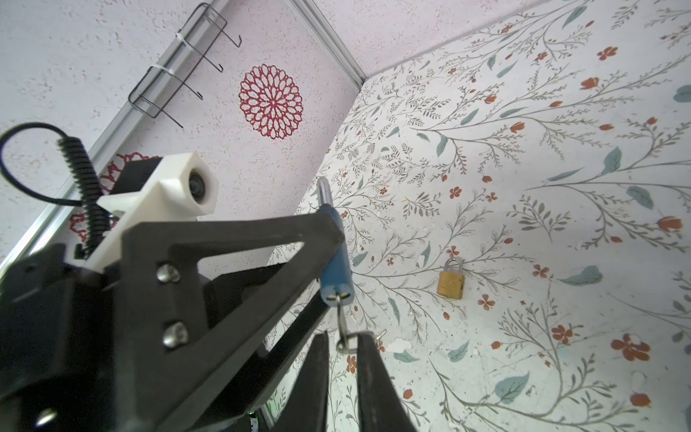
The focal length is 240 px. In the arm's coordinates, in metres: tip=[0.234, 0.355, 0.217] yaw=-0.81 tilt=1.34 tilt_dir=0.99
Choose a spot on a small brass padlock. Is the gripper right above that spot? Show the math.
Small brass padlock: at (450, 287)
Where the gripper would land: (507, 405)
Offset right in the image ≈ -0.009 m
Offset up in the image ≈ 0.096 m
Image right, in the arm's axes = (cos(yaw), sin(yaw)) = (cos(-0.81), sin(-0.81)) = (0.689, -0.724)
Image up, in the arm's axes = (-sin(yaw), cos(yaw)) = (0.724, 0.689)
Move = offset right × image right + offset up × image up = -0.009 × (0.689, -0.724) + 0.096 × (0.724, 0.689) = (0.063, 0.073) m
Target = tip + move = (0.234, 0.355) + (0.063, 0.073) = (0.297, 0.428) m
Length of the move = √(0.063² + 0.073²) = 0.096 m
Lined up (within 0.02 m)? 0.096 ≥ 0.02, so no
